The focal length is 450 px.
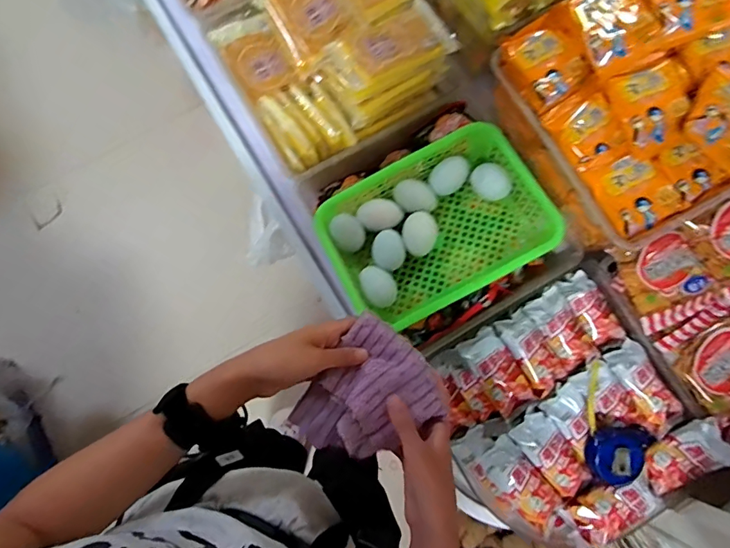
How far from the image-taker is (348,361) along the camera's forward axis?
425mm

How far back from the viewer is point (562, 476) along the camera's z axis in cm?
55.9

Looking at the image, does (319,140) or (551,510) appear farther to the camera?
(319,140)

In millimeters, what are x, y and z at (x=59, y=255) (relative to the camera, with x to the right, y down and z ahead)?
(-971, -58, 1463)

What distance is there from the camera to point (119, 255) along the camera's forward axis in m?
1.455

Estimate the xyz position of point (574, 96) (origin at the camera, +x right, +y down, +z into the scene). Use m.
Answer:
(0.256, -0.216, 0.551)

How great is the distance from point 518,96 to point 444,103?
125 millimetres

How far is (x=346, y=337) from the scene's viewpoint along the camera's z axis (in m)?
0.433

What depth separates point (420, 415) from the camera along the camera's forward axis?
414 millimetres

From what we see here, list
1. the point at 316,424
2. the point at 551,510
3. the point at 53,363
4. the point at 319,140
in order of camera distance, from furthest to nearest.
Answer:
1. the point at 53,363
2. the point at 319,140
3. the point at 551,510
4. the point at 316,424

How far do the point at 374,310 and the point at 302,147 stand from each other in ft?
0.815

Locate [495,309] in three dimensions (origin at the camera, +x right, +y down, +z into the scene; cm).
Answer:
(17.6, 4.7, 60.7)

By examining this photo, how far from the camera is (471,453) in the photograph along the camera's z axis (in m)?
0.605

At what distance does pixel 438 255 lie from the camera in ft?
2.064

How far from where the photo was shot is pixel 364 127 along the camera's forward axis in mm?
662

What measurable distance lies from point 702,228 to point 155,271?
1.411 m

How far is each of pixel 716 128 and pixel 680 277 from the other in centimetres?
18.2

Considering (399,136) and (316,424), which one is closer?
(316,424)

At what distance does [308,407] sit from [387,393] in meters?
0.079

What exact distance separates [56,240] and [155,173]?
38.8 centimetres

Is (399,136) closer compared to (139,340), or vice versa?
(399,136)

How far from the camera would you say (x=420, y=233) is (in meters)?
0.615

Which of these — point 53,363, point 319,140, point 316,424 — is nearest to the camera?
point 316,424
